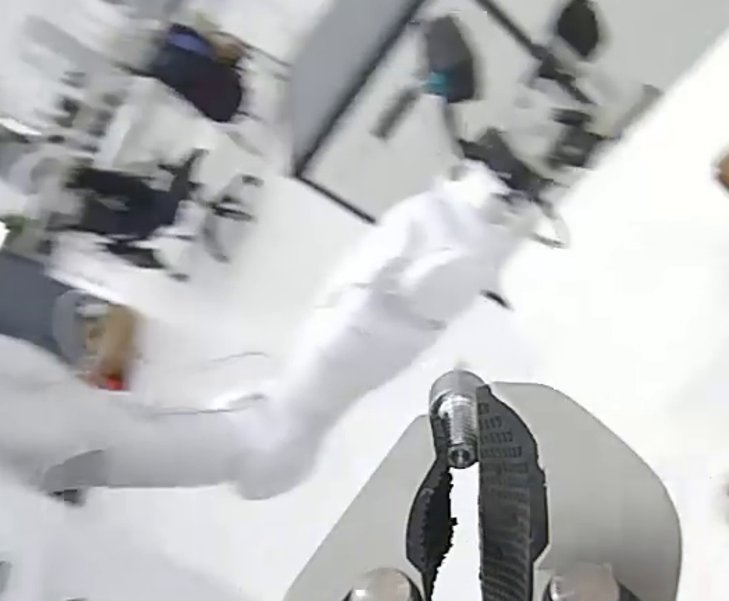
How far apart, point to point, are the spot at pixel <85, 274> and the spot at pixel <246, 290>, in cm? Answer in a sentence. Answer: The 3D distance between the spot at pixel <85, 274> and the spot at pixel <246, 290> comes to 164 centimeters.
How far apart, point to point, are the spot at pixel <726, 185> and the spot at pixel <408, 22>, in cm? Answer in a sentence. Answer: The 3D distance between the spot at pixel <726, 185> and the spot at pixel <408, 22> comes to 53 centimeters.
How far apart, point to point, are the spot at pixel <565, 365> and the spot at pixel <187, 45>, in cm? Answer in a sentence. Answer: The 3D distance between the spot at pixel <565, 365> and the spot at pixel <187, 45> comes to 353 centimeters.
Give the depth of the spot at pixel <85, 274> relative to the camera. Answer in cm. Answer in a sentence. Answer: From the lens, the spot at pixel <85, 274> is about 538 centimeters away.
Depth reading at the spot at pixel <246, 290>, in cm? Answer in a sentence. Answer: The camera sees the spot at pixel <246, 290> at a depth of 433 centimeters.
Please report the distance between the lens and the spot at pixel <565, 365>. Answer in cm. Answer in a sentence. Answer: By my estimate, the spot at pixel <565, 365> is 75 centimeters from the camera.
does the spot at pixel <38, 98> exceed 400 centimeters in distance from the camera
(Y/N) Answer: Y
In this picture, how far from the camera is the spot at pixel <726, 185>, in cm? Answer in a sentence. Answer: The spot at pixel <726, 185> is at a depth of 58 centimeters.
